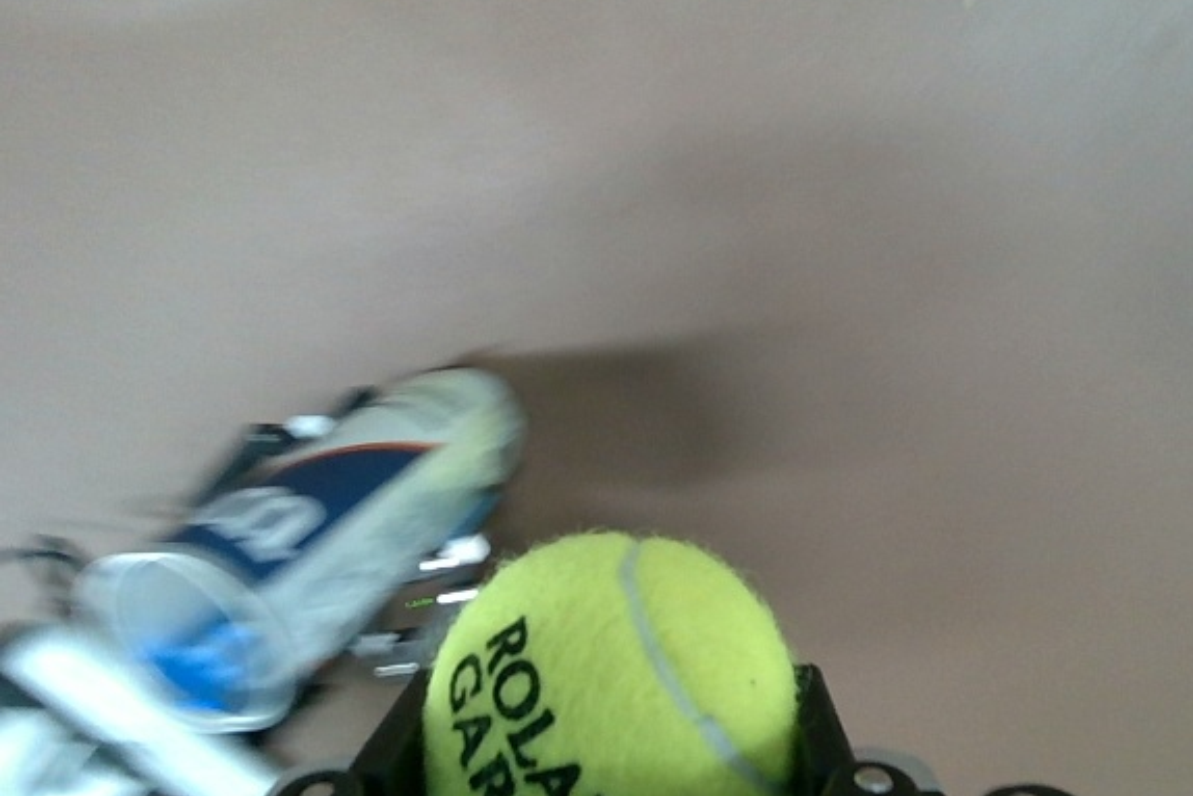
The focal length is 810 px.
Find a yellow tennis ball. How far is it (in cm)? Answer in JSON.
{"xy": [612, 701], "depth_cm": 11.0}
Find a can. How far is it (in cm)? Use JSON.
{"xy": [271, 578], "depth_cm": 27.3}
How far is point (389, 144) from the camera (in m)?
0.416
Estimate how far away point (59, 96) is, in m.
0.461
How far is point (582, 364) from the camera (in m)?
0.434
